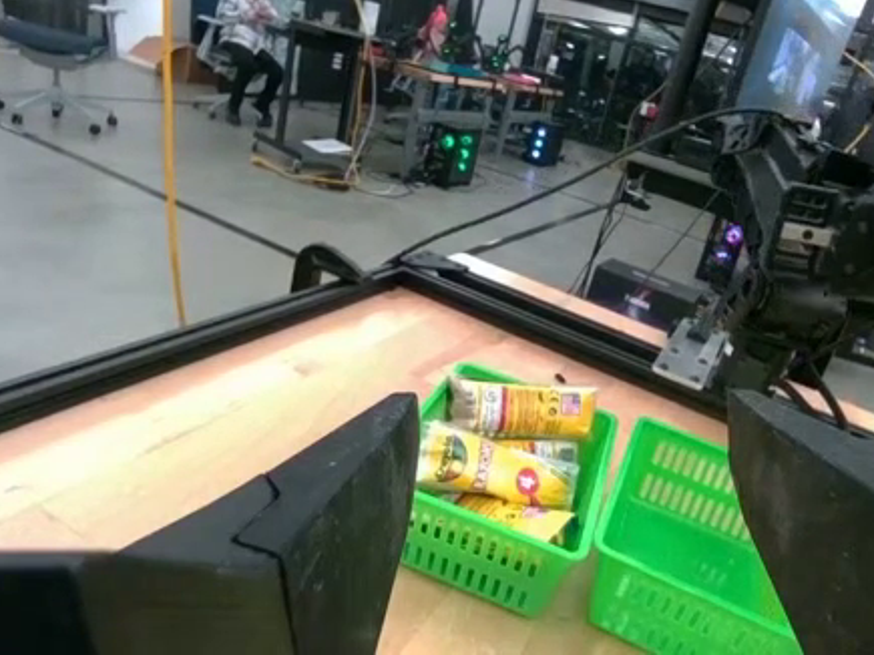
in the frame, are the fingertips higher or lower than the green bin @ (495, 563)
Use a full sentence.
The fingertips are higher in the frame.
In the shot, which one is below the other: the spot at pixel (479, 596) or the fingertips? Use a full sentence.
The spot at pixel (479, 596) appears below the fingertips in the shot.
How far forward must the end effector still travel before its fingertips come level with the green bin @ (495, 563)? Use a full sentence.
Moving straight along its axis, the tool tip reaches the level of the green bin @ (495, 563) after 6.3 in.
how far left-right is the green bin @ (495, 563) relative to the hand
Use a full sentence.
Relative to the jaws, the side-to-side position of the green bin @ (495, 563) is 0.7 in left.
